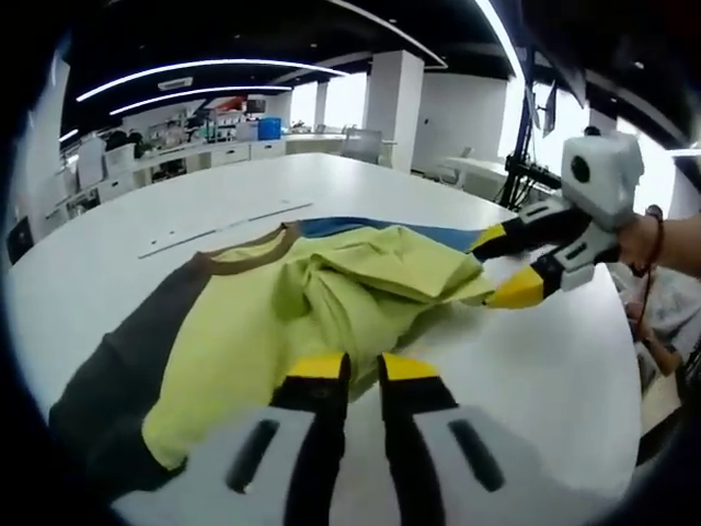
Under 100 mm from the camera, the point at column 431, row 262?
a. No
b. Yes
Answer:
a.
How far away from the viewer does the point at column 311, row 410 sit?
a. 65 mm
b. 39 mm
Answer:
a.
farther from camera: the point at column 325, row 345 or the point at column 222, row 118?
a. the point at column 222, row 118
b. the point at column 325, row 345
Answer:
a.
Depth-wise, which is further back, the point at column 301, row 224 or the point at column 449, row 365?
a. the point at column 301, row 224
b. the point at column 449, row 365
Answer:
a.
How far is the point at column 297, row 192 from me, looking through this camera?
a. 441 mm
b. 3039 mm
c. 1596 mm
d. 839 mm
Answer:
a.
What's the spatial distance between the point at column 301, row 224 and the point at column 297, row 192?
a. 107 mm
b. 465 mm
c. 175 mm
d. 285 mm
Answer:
c.
